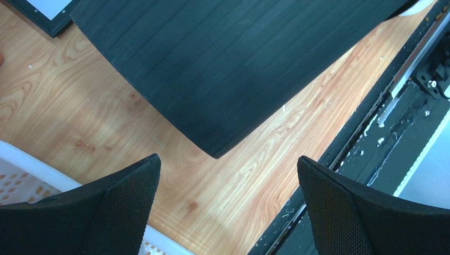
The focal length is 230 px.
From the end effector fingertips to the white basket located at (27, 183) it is 281 millimetres.
